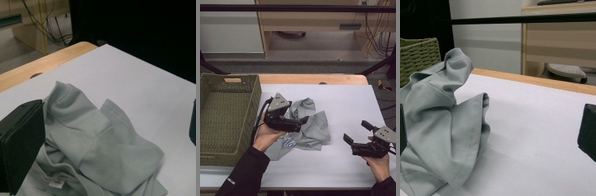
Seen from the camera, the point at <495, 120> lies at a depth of 32.7 cm.
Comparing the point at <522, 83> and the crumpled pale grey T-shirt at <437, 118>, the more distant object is the point at <522, 83>.
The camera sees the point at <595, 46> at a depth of 124.2 cm.
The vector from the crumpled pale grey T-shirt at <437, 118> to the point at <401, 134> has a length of 14.2 cm.
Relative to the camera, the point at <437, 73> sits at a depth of 23.9 cm.
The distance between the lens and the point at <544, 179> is 21.8 cm.
